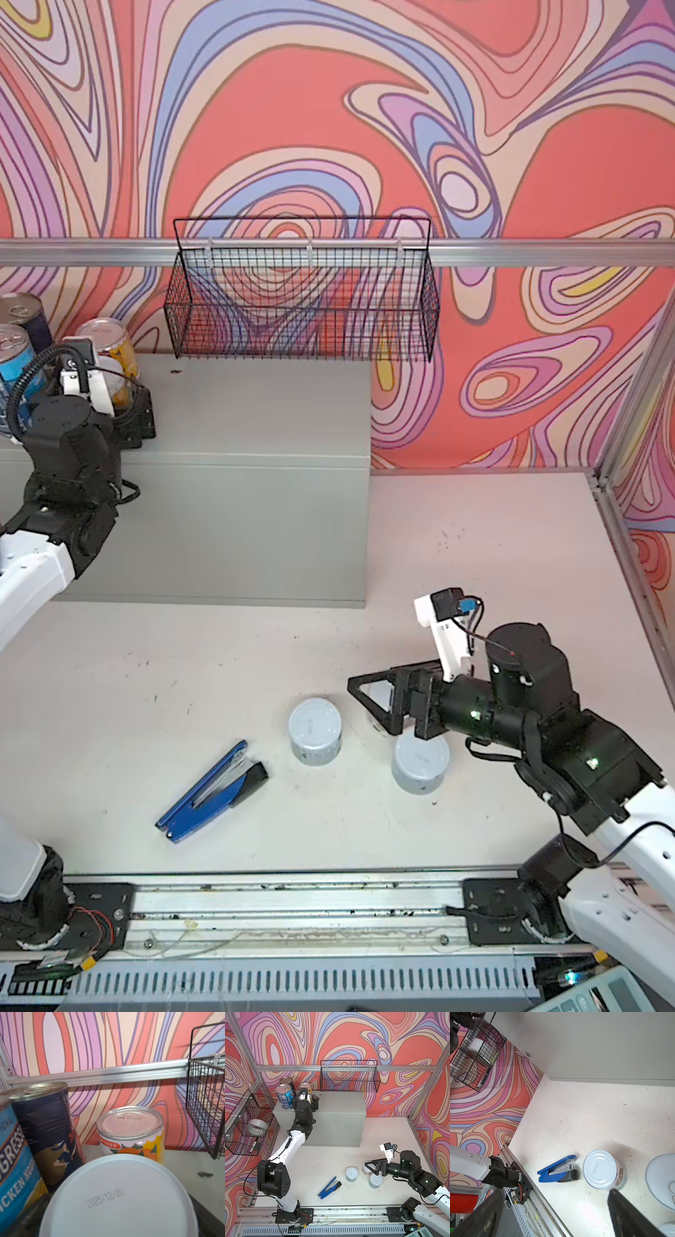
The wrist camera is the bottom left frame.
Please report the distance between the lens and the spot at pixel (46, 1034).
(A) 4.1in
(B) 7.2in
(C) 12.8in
(C)
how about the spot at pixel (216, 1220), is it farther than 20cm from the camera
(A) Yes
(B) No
(B)
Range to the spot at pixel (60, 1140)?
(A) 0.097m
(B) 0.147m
(B)
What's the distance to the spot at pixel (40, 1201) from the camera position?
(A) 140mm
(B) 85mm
(B)
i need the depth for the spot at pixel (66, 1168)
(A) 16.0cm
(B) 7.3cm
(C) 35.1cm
(A)
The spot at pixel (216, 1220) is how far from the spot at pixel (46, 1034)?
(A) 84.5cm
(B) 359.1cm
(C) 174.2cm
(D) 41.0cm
(D)
